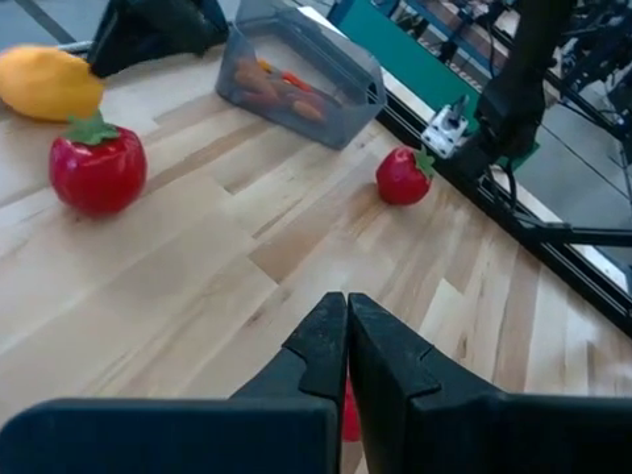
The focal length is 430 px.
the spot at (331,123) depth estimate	0.51 metres
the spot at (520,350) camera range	0.48 metres
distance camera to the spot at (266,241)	0.39 metres
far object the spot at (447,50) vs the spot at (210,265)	the spot at (447,50)
